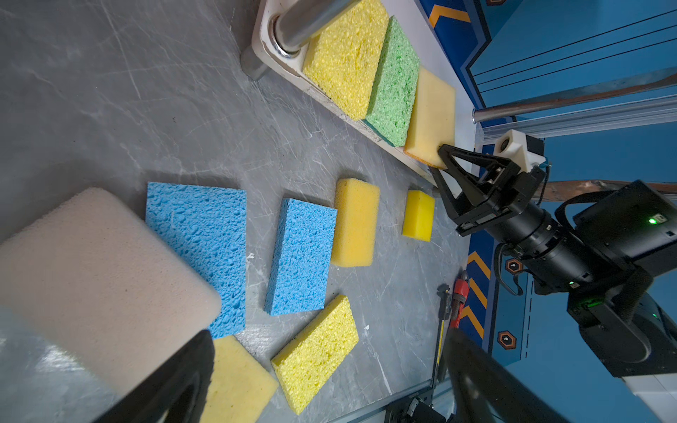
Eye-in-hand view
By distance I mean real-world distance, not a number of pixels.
- dist point column 443, row 20 to point column 132, row 402: 71.4cm
- the whitish-pink sponge @ column 92, row 274 depth value: 14.1cm
- camera depth of point column 123, row 332: 14.5cm
- point-to-point distance the whitish-pink sponge @ column 92, row 274–point column 402, row 224: 42.6cm
- distance from camera to point column 319, row 269: 29.6cm
- more distant: point column 443, row 20 or point column 520, row 387: Point column 443, row 20
- estimated depth of point column 320, row 80: 20.6cm
- point column 520, row 387 to point column 123, row 332 straight line: 19.7cm
